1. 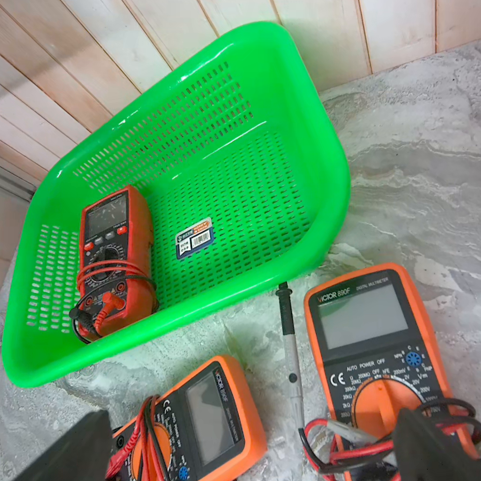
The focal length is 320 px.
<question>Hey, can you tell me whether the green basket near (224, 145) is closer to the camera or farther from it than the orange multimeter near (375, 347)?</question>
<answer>Farther.</answer>
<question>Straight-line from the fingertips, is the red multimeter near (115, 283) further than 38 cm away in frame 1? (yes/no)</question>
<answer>No.</answer>
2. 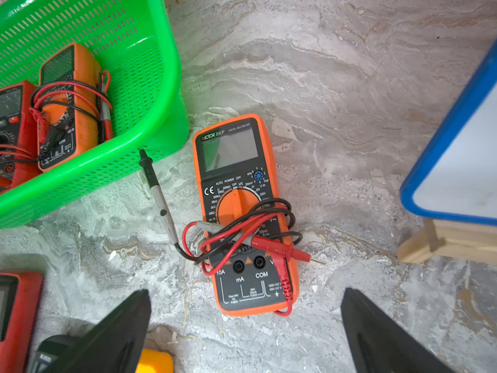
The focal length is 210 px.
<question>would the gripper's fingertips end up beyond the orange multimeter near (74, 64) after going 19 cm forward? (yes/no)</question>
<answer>No.</answer>
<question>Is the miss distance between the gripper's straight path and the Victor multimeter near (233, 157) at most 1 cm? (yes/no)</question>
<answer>No.</answer>
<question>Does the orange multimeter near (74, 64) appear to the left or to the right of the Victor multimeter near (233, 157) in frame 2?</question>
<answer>Left.</answer>
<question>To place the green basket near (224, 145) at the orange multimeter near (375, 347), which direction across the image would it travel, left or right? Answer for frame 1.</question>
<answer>Right.</answer>
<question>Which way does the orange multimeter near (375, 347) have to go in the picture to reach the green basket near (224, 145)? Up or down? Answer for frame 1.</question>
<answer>Up.</answer>
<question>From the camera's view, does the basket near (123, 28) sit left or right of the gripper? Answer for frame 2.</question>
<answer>Left.</answer>
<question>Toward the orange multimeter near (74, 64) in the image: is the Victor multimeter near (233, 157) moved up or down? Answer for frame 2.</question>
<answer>Up.</answer>
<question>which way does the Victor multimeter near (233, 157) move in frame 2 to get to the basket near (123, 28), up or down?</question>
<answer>Up.</answer>
